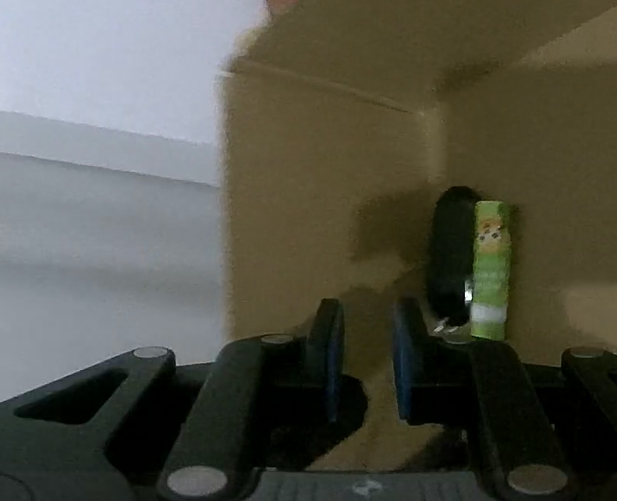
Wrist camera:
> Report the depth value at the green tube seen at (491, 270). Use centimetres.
23.3 centimetres from the camera.
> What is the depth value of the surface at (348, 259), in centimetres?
I'd estimate 24.8 centimetres.
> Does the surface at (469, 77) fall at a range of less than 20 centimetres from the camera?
No
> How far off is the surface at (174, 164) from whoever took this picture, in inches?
34.2 inches from the camera.
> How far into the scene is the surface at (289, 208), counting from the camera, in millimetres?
About 235 millimetres from the camera.
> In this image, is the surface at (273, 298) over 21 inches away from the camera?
No
